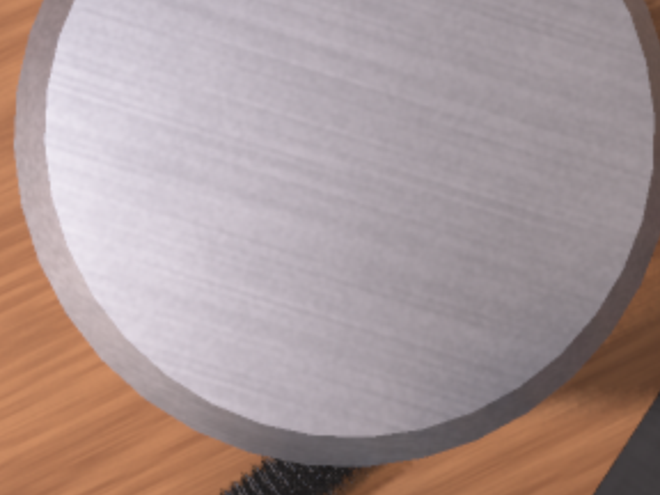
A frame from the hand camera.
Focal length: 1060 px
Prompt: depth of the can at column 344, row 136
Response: Approximately 4.5 in.

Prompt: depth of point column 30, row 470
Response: Approximately 8.6 in.

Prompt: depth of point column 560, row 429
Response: Approximately 9.1 in.

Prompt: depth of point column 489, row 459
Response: Approximately 9.0 in.

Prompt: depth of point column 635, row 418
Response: Approximately 9.2 in.

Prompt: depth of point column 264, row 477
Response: Approximately 8.1 in.

